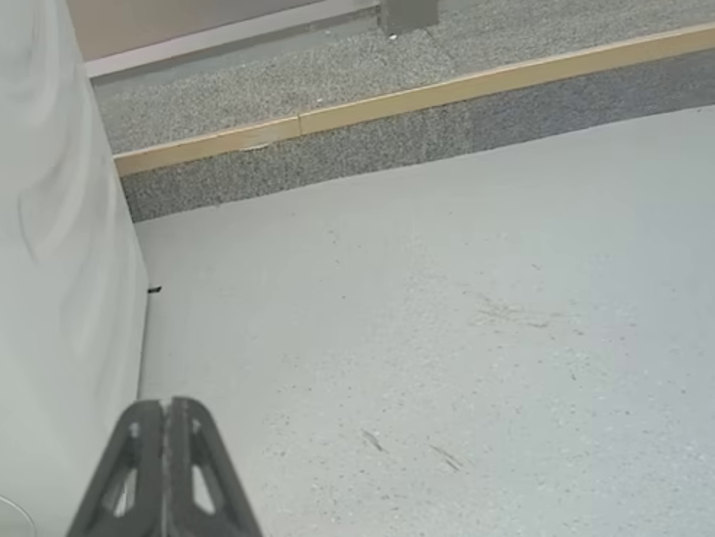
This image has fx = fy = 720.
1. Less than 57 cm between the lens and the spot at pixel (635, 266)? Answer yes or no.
no
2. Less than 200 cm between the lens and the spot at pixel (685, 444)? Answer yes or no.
yes
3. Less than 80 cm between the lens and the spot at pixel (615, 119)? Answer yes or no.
no
